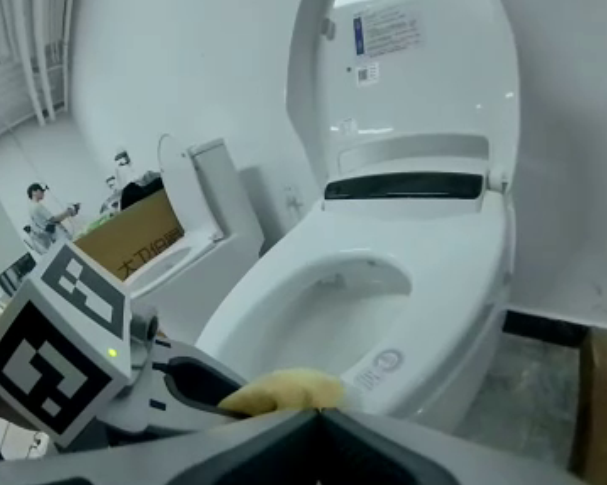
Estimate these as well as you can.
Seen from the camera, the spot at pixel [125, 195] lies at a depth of 107.2 cm.
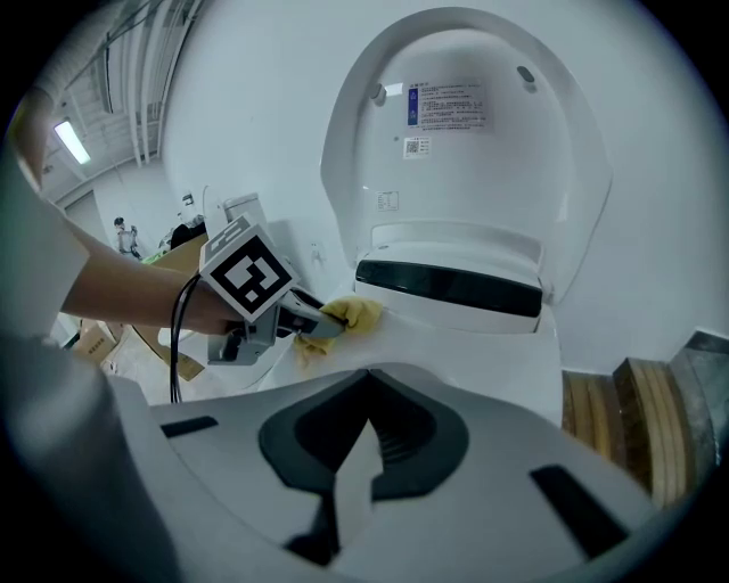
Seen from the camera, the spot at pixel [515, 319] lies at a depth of 18.3 cm.
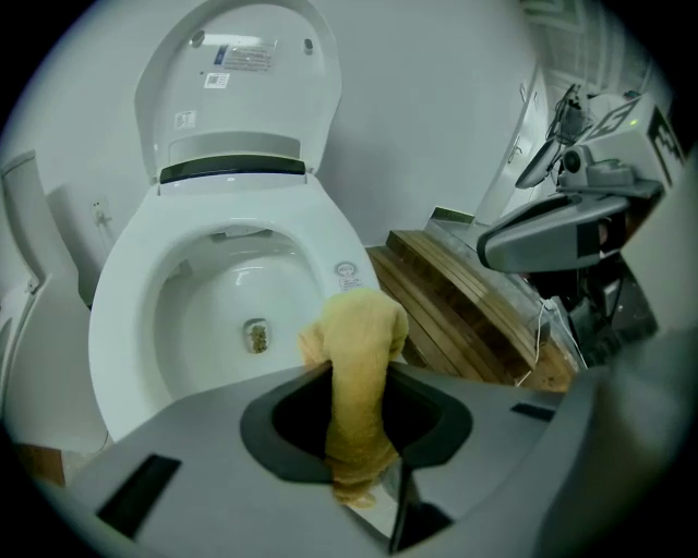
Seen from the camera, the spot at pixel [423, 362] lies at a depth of 50.2 cm.
